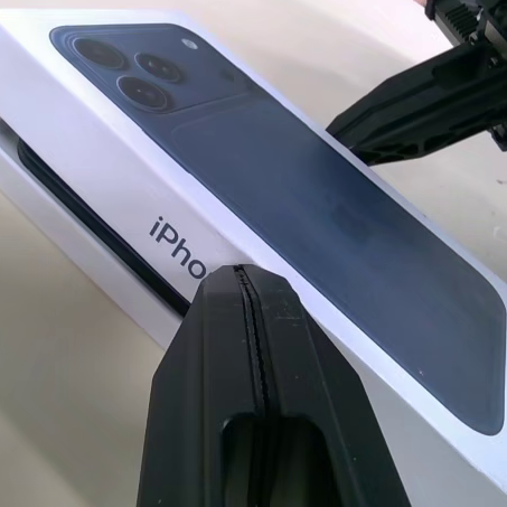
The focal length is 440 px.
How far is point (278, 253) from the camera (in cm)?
10.2
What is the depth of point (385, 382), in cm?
9.1
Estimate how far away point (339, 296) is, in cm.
10.2
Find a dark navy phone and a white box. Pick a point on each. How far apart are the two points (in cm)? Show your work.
Dark navy phone: at (246, 162), depth ≈ 12.1 cm
White box: at (468, 459), depth ≈ 8.8 cm
Offset across the image ≈ 7.8 cm
Depth offset = 12.1 − 8.8 = 3.3 cm
Distance = √(offset across the image² + depth offset²) = √(7.8² + 3.3²) = 8.5 cm
